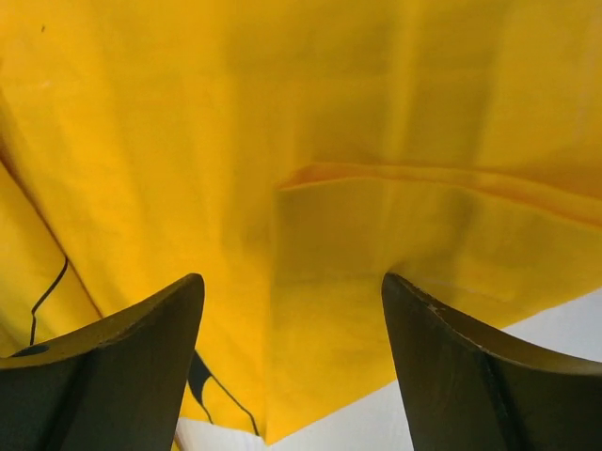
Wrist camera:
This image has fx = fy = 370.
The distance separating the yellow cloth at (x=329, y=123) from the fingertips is 2.4 inches.
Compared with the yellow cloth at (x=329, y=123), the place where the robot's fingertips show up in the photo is lower.
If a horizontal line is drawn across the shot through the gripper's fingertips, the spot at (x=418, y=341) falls below it.
